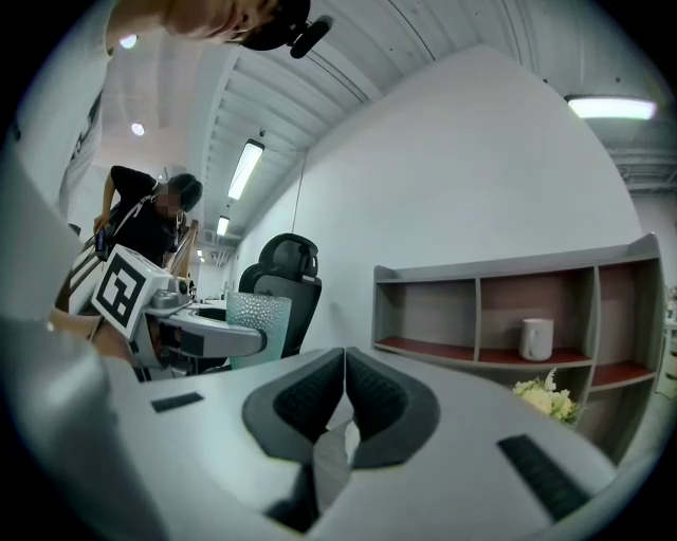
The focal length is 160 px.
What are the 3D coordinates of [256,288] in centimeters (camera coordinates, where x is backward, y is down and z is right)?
(-45.6, 6.3, -26.1)

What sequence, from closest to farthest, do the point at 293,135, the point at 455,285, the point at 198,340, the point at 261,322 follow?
1. the point at 198,340
2. the point at 261,322
3. the point at 455,285
4. the point at 293,135

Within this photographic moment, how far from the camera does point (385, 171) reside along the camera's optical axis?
2.461 ft

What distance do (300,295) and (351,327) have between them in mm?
286

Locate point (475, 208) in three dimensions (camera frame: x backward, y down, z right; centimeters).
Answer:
(-43.5, -20.6, 46.2)

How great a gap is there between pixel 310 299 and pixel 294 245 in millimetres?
284

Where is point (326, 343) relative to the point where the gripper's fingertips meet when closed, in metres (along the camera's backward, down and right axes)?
(-0.743, 0.374, -0.077)

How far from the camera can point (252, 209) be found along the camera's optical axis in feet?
9.911

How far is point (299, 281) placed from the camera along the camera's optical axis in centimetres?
61.4

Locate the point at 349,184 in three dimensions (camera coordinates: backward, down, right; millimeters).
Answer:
(-946, -536, 54)

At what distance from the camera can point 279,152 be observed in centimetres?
170.2

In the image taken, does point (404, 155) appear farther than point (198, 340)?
Yes

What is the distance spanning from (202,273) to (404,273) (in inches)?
225.12

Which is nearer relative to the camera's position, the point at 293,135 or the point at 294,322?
the point at 294,322

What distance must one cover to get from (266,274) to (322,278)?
516mm

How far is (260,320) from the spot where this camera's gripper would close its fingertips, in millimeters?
87

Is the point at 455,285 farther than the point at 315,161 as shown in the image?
No

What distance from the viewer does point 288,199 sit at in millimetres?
1701

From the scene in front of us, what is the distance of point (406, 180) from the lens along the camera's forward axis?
2.147 ft

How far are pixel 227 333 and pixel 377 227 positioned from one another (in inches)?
28.48

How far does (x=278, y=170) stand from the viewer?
201.6 cm

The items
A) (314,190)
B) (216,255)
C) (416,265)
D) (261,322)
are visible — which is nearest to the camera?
(261,322)

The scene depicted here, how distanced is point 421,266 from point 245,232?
4064mm

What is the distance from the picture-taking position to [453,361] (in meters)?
0.328

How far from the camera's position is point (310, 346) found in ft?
3.113

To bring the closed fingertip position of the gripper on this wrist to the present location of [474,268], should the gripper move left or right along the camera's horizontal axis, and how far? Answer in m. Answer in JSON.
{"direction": "right", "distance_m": 0.409}

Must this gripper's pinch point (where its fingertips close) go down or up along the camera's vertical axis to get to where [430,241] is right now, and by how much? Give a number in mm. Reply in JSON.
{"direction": "up", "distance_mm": 154}
